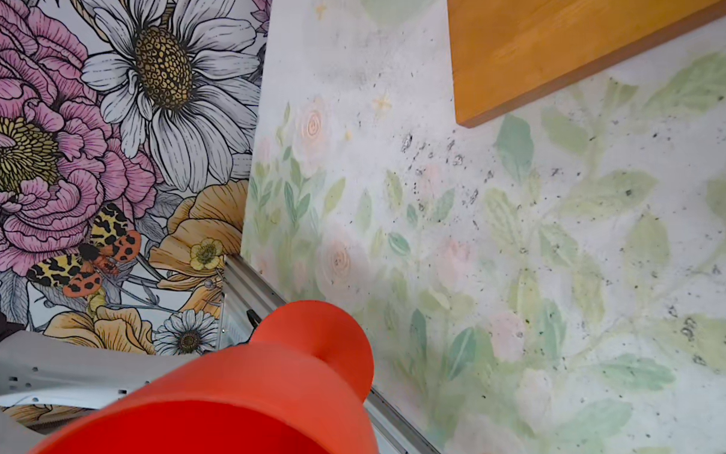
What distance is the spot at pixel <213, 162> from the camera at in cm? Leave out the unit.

73.3

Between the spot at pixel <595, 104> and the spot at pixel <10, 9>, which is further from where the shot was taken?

spot at pixel <10, 9>

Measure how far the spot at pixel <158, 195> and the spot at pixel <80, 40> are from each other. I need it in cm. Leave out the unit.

21.3

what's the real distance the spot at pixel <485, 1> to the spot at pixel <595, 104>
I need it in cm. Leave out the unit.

11.7

